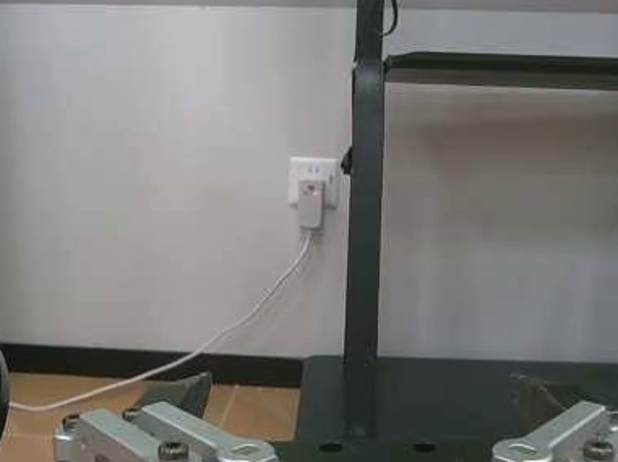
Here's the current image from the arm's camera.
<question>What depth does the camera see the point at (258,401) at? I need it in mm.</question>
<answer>1156 mm</answer>
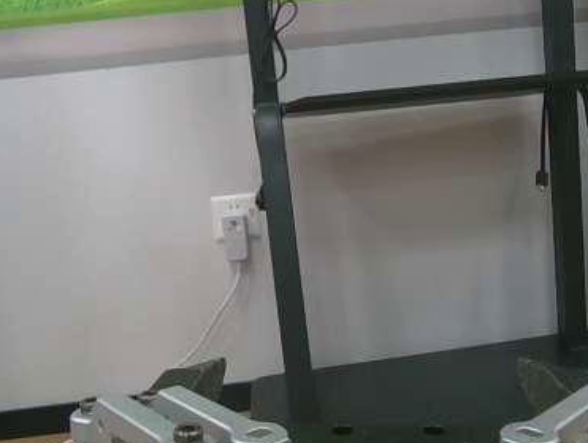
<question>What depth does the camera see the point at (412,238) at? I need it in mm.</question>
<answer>1219 mm</answer>
